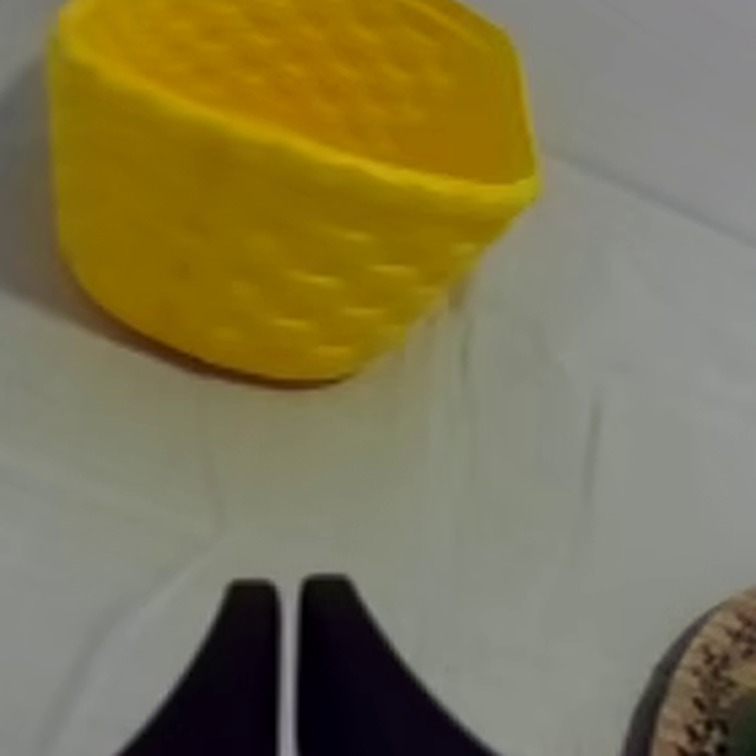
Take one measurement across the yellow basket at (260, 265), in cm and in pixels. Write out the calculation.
Real span ≈ 18.0 cm
Edges: (47, 52), (484, 251)
Span in the image = √((484 - 47)² + (251 - 52)²) = 480 px
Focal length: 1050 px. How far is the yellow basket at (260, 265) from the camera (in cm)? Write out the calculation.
Distance = focal length · real span / span in the image = 1050 · 18.0 / 480 = 39.4 cm
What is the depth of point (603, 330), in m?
0.547
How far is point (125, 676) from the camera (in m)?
0.322
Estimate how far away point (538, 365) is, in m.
0.507
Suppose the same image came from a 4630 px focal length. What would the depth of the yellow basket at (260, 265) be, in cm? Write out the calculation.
Distance = focal length · real span / span in the image = 4630 · 18.0 / 480 = 173.6 cm
